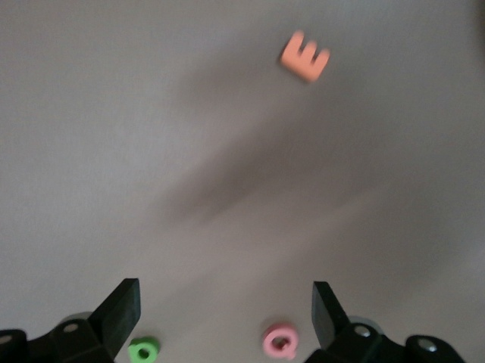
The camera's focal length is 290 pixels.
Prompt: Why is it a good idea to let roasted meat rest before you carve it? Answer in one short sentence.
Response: Resting helps the meat hold on to its juices when it is cut.

Prompt: How far must I push the gripper forward so the fingertips line up with the tiny green foam letter near (142, 349) (millimeters)? No need to be exact.
Response: 98

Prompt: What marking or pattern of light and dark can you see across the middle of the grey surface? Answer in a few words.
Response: Soft, blurry dark shadows

Prompt: In camera terms, does the TCP go up or down to point at the tiny green foam letter near (142, 349)?
Response: down

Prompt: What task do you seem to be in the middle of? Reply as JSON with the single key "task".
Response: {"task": "picking up or sorting small colourful letter-shaped pieces on a plain surface"}

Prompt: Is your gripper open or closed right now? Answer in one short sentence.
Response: Your gripper is open, with a wide gap between its two black fingers.

